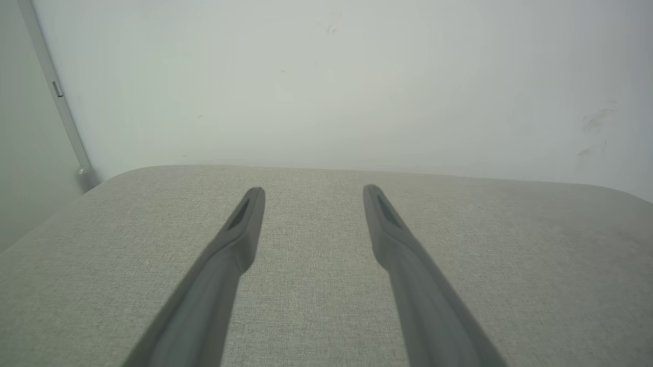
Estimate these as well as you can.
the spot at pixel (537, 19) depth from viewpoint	0.53m
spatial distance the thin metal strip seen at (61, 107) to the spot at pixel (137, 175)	0.40m
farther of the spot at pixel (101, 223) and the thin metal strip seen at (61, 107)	the thin metal strip seen at (61, 107)
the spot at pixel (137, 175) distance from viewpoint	0.44m
